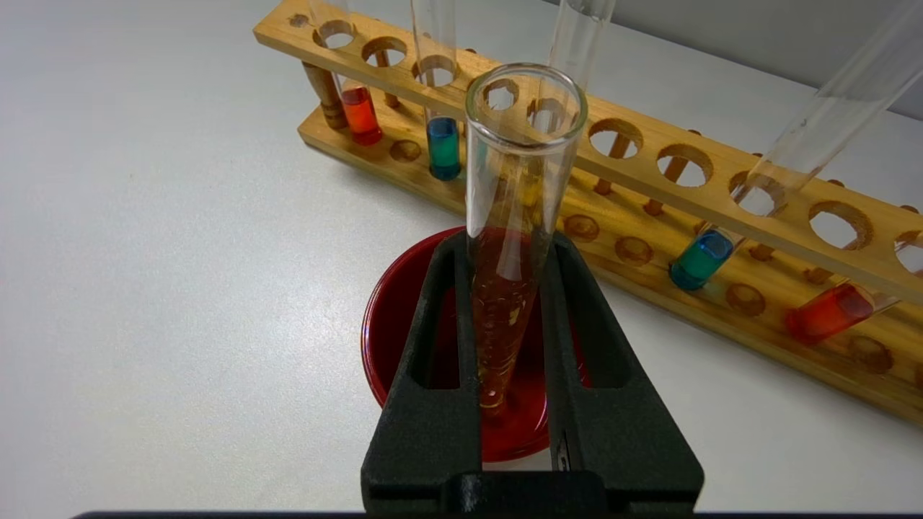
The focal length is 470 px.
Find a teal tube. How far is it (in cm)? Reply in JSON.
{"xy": [699, 259], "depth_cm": 22.4}
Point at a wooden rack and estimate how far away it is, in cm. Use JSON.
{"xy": [649, 238], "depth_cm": 25.8}
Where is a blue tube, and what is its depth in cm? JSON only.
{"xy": [443, 148], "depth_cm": 25.9}
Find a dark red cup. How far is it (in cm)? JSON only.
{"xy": [390, 317], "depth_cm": 16.9}
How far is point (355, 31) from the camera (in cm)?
23.5
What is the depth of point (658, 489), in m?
0.076
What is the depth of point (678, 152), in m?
0.198
